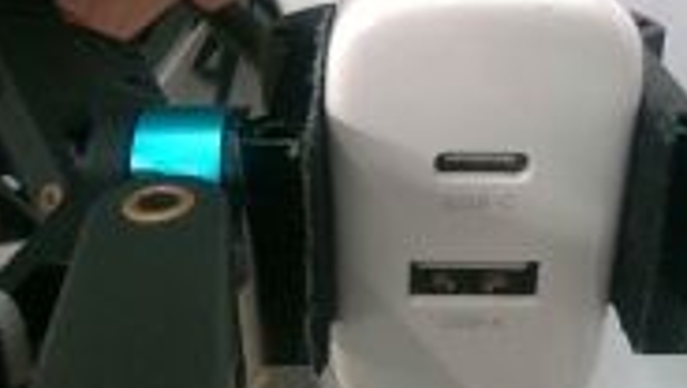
[request] Say the depth of the white charger located at (476, 154).
(1) 6.8 in (2) 13.4 in (3) 3.5 in (4) 1.8 in
[reply] (3)
[request] Depth comparison between the surface at (151, 102) and the surface at (334, 225): which is farther?
(1) the surface at (151, 102) (2) the surface at (334, 225)
[reply] (1)
[request] Please determine how far apart the white charger located at (476, 154) and the surface at (625, 35) are. Give it in inches.
[reply] 0.8 in
[request] Can you estimate how far the surface at (151, 102) is from the surface at (173, 229)?
(1) 3.7 in (2) 13.9 in (3) 1.9 in (4) 7.2 in
[reply] (1)
[request] Estimate the real-world distance between the surface at (125, 20) and the surface at (337, 292).
(1) 35.7 in (2) 9.8 in (3) 18.7 in (4) 5.1 in
[reply] (4)
[request] the depth at the surface at (173, 229)?
(1) 5.0 in (2) 2.8 in
[reply] (2)
